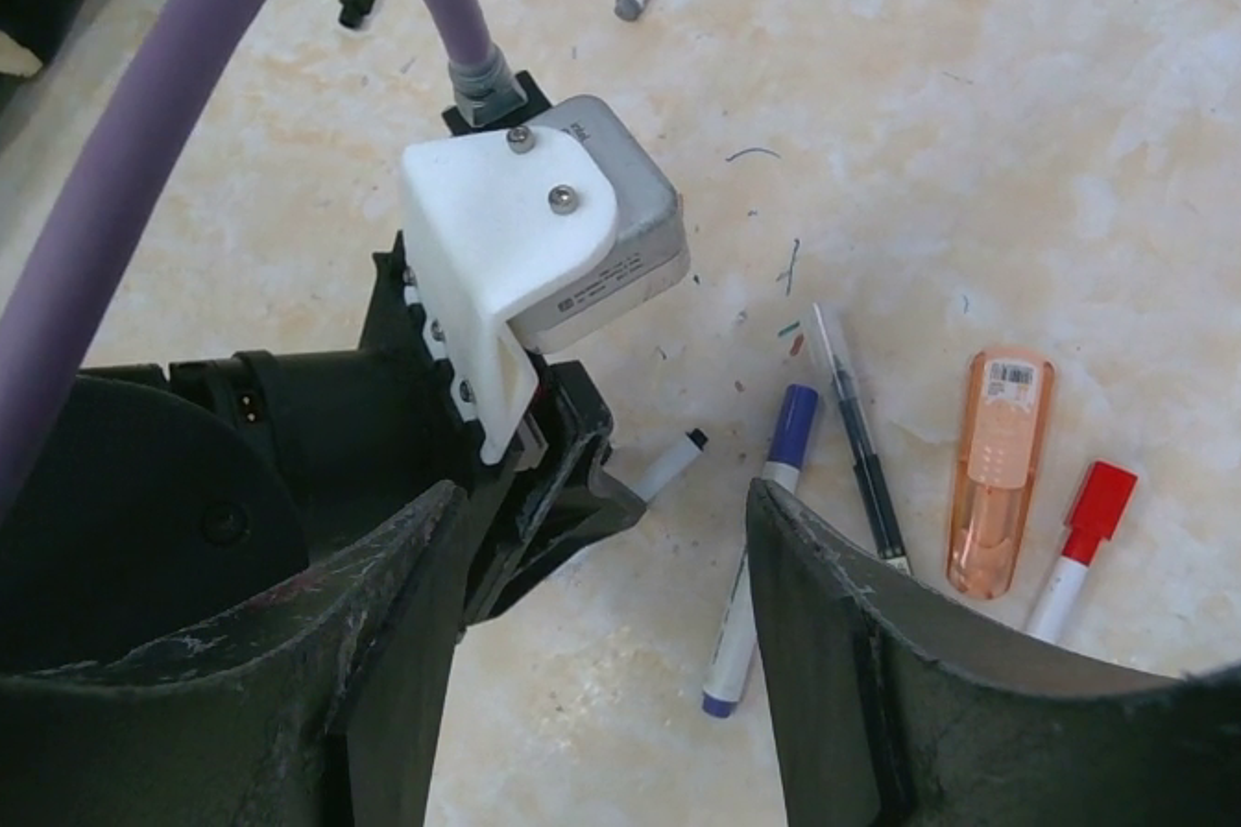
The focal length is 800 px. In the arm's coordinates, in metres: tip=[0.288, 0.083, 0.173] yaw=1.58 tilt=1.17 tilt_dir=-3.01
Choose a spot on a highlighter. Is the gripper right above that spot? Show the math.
Highlighter: pixel (1007, 384)
Spot straight below the gripper: (735, 562)
Error right in the picture ≈ 0.099 m
Error up in the picture ≈ 0.057 m
Picture right, in the arm's axes = (cos(yaw), sin(yaw)) = (cos(1.58), sin(1.58)) = (-0.009, 1.000)
Picture up, in the arm's axes = (-sin(yaw), cos(yaw)) = (-1.000, -0.009)
Move = error right × picture right + error up × picture up = 0.099 × (-0.009, 1.000) + 0.057 × (-1.000, -0.009) = (-0.058, 0.098) m
Target = tip + move = (0.288, 0.083) + (-0.058, 0.098) = (0.230, 0.181) m
Length of the move = √((-0.058)² + 0.098²) = 0.114 m
Lined up (within 0.02 m)? 0.114 ≥ 0.02, so no
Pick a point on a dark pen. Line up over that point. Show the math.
Dark pen: pixel (833, 346)
Spot straight below the gripper: (735, 562)
Error right in the picture ≈ 0.042 m
Error up in the picture ≈ 0.080 m
Picture right, in the arm's axes = (cos(yaw), sin(yaw)) = (cos(1.58), sin(1.58)) = (-0.009, 1.000)
Picture up, in the arm's axes = (-sin(yaw), cos(yaw)) = (-1.000, -0.009)
Move = error right × picture right + error up × picture up = 0.042 × (-0.009, 1.000) + 0.080 × (-1.000, -0.009) = (-0.080, 0.041) m
Target = tip + move = (0.288, 0.083) + (-0.080, 0.041) = (0.208, 0.124) m
Length of the move = √((-0.080)² + 0.041²) = 0.090 m
Lined up already (within 0.02 m)? 0.090 ≥ 0.02, so no
